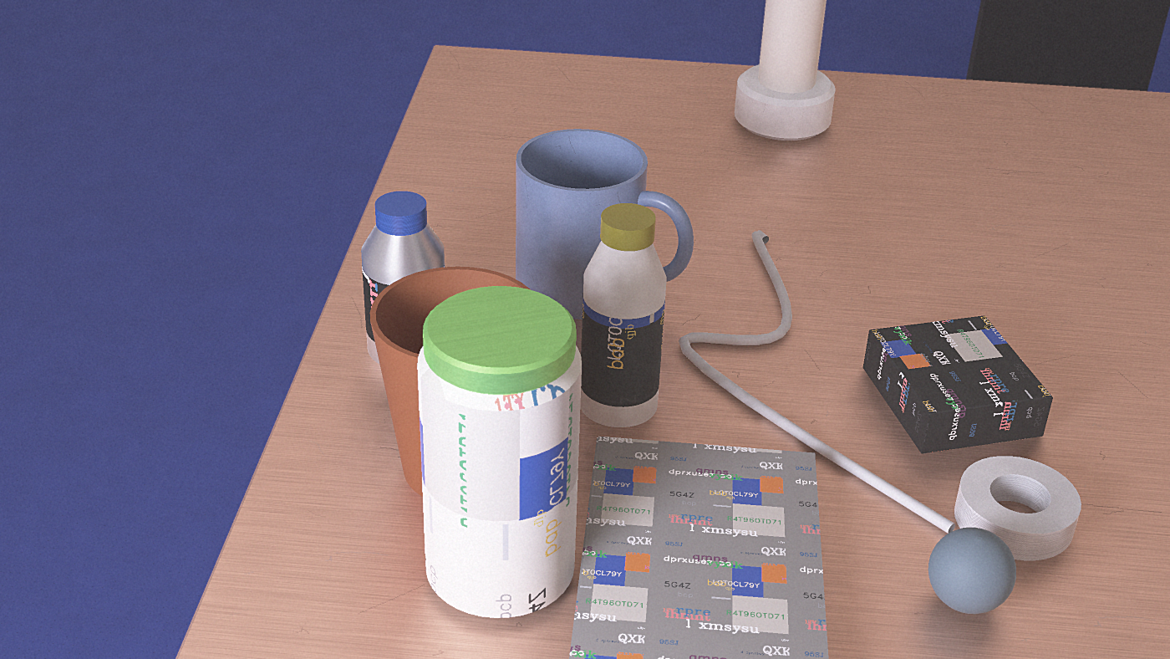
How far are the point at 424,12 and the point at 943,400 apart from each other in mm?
2468

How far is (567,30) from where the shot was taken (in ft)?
10.161

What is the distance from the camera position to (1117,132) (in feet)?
3.958

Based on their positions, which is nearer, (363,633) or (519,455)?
(519,455)

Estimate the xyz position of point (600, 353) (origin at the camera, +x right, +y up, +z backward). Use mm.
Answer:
(9, -13, -846)

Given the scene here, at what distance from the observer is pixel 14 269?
2286 millimetres

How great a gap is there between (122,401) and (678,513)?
55.62 inches

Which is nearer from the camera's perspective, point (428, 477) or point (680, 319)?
point (428, 477)

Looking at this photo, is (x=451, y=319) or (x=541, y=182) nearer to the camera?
(x=451, y=319)

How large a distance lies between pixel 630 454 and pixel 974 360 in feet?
0.723

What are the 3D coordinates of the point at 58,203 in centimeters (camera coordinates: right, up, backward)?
(-86.2, 20.6, -245.4)

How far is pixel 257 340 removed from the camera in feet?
7.059

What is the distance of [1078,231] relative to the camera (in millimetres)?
1074

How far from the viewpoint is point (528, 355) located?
2.175ft

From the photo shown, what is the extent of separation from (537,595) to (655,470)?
114 mm

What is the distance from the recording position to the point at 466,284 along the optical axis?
816 millimetres

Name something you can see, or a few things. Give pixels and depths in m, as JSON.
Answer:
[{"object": "jar", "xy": [500, 449], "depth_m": 0.674}]

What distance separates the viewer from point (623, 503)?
0.790 metres
